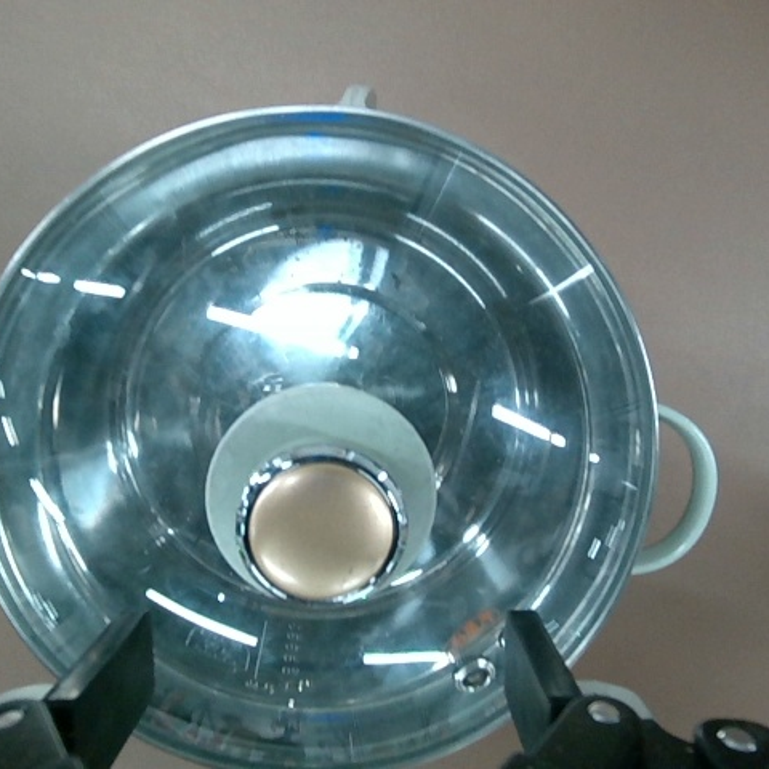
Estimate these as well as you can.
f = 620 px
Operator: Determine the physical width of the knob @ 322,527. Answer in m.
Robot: 0.039
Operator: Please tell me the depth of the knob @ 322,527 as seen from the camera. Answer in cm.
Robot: 16.6
